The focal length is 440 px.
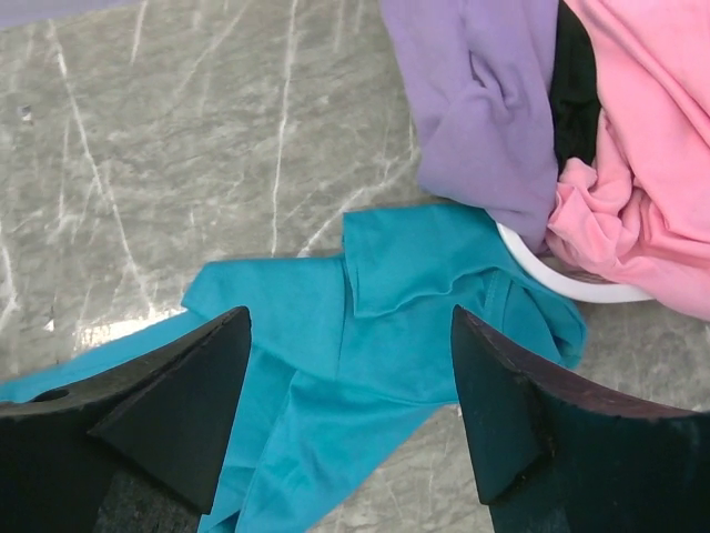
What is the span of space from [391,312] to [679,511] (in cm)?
29.4

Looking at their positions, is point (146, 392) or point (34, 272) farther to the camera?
point (34, 272)

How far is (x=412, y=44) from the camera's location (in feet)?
1.115

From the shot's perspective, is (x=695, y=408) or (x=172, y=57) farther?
(x=172, y=57)

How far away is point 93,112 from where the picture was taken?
40.0 cm

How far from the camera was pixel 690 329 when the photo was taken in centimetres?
36.6

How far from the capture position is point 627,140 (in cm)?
30.2

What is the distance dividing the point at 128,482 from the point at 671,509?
7.9cm

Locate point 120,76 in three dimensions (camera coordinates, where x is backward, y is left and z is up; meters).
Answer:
(-0.403, 0.227, 0.175)

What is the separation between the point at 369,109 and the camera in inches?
15.46

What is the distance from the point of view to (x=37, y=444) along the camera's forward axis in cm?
5.4

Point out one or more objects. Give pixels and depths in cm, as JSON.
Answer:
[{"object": "teal t-shirt", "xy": [422, 267], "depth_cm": 33.5}, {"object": "white basket", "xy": [566, 283], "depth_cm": 28.6}]

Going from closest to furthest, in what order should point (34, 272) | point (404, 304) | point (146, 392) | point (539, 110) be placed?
1. point (146, 392)
2. point (539, 110)
3. point (404, 304)
4. point (34, 272)

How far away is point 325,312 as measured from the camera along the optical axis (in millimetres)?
343

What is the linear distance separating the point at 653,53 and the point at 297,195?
284mm

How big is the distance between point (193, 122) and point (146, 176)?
6.4 cm

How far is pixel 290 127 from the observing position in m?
0.393

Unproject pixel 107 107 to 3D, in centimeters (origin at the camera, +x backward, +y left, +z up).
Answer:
(-40.1, 23.8, 14.6)
